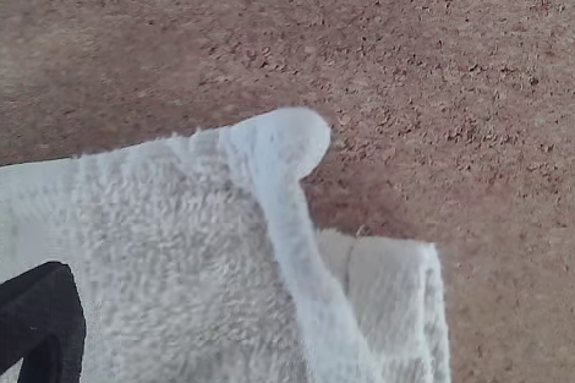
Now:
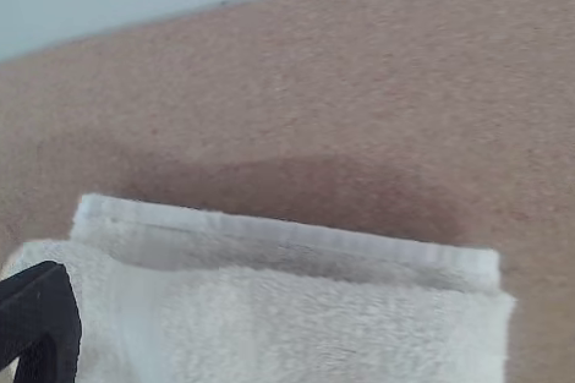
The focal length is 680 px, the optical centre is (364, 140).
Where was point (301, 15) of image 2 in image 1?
out of view
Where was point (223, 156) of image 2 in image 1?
out of view
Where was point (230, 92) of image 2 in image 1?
out of view
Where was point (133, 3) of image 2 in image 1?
out of view
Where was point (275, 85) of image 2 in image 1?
out of view
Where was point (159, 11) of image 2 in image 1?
out of view
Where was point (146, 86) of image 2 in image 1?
out of view
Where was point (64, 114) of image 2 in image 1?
out of view
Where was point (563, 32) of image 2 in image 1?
out of view
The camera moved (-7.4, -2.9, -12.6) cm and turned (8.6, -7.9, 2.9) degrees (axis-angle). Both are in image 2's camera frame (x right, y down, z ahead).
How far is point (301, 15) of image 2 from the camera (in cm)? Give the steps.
Same point in image 1: out of view, so can't triangulate
Estimated depth ≈ 30.2 cm
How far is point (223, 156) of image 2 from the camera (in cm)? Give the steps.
Same point in image 1: out of view, so can't triangulate
Estimated depth ≈ 30.1 cm
